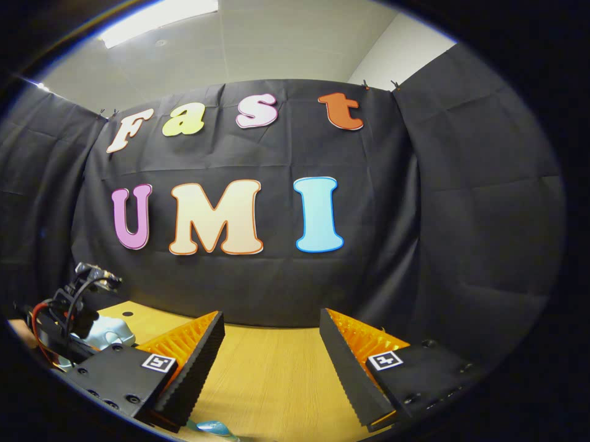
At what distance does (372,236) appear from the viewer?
2.373ft

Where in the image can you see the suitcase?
[106,334]

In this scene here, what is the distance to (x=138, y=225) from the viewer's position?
62.7 cm

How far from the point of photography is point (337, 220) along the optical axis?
2.355 feet

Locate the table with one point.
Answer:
(273, 380)

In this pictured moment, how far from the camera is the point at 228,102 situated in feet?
2.560

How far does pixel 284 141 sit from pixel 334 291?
27.82 inches

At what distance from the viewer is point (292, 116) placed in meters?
0.785

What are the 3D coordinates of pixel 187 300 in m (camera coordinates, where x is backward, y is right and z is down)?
(-0.646, -0.424, 0.363)

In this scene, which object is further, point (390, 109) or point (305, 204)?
point (390, 109)

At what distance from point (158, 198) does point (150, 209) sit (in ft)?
0.201

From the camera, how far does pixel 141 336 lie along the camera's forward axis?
418mm

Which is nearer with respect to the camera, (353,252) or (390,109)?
(353,252)

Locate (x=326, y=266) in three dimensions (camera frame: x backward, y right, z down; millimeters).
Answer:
(-689, 116, 183)

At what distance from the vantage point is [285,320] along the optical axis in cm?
67.3

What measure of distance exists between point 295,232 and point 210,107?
80.6cm

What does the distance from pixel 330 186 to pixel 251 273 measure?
0.470 metres

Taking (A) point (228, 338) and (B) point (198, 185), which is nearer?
(A) point (228, 338)

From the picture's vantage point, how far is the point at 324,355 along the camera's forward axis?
19.09 inches
